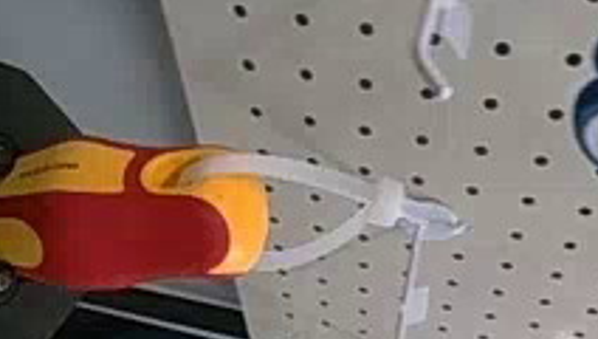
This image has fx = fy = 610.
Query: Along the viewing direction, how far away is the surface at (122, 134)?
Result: Roughly 42.2 cm from the viewpoint.
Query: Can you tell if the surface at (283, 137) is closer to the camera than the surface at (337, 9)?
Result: No
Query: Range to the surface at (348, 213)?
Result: The surface at (348, 213) sits about 35.7 cm away.
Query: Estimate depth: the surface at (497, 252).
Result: Roughly 34.0 cm.
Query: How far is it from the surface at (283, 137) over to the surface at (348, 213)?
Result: About 6.3 cm, straight-line.
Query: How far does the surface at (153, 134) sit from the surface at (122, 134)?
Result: 2.5 cm or so.
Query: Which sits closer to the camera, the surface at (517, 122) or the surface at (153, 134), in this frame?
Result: The surface at (517, 122) is closest.
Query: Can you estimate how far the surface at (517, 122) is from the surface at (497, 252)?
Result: About 9.7 cm, straight-line.
